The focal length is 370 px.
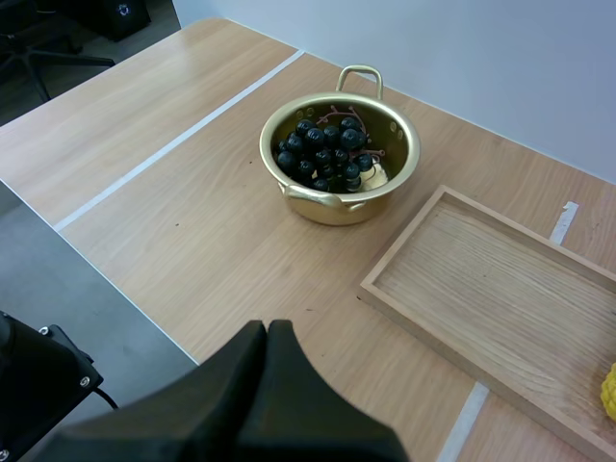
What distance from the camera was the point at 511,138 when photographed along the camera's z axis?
0.487m

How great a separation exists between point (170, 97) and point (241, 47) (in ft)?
0.529

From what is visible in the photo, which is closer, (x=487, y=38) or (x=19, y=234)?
(x=487, y=38)

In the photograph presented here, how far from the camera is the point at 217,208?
431 millimetres

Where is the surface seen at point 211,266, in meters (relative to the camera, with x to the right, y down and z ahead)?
(-0.103, 0.033, 0.388)

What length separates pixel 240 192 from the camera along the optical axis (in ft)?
1.460

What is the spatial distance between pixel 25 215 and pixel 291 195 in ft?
4.987

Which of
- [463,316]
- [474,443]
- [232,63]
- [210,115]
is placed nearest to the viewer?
[474,443]

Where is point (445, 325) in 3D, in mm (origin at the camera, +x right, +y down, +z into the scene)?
(123, 83, 340)

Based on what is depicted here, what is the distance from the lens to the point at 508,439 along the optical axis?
0.964 feet

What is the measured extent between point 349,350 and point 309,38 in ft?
1.601

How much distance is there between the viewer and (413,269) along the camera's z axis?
373 mm

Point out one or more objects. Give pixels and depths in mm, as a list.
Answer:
- gold pot (339, 159): 402 mm
- shallow wooden tray (500, 299): 353 mm

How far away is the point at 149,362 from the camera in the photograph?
1.090 m

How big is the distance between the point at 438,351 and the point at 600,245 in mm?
225

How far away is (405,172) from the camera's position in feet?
1.186

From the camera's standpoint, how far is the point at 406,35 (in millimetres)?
483

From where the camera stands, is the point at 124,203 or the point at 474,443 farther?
the point at 124,203
